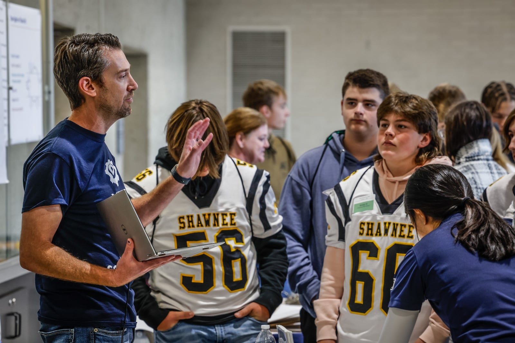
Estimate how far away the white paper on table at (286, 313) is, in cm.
582.0
